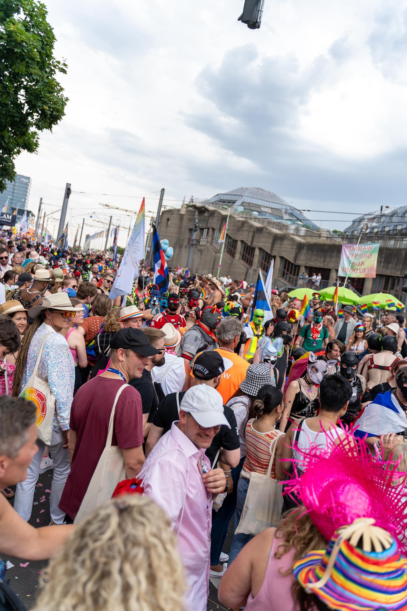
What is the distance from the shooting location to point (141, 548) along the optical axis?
42.1 inches

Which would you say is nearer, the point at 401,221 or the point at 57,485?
the point at 57,485

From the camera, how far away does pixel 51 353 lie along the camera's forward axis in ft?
11.9

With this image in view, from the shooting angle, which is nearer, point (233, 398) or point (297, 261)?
point (233, 398)

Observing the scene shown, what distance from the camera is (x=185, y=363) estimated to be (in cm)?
470

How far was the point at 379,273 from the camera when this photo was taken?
106 feet

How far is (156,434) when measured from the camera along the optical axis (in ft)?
10.4

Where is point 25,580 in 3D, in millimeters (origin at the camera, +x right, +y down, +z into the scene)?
(-1309, 2020, 3203)

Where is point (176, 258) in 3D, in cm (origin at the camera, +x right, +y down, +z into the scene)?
(-345, -592, 5538)

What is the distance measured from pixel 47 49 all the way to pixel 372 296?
15438 mm

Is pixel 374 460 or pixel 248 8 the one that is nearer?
pixel 374 460

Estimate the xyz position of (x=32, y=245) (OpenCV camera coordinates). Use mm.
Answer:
(-9819, -3468, 25094)

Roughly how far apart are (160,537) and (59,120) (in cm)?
1526

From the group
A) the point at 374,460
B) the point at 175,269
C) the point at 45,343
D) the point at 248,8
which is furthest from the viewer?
the point at 175,269

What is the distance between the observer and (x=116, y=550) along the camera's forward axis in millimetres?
1054

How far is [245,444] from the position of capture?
12.3ft

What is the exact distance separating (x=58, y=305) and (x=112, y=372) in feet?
3.65

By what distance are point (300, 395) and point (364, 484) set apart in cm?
282

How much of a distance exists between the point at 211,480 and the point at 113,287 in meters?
5.25

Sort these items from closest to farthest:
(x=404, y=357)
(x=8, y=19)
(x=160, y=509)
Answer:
(x=160, y=509) < (x=404, y=357) < (x=8, y=19)

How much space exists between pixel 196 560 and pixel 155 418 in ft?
3.42

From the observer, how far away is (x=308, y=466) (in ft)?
5.95

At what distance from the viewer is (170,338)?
17.9 feet
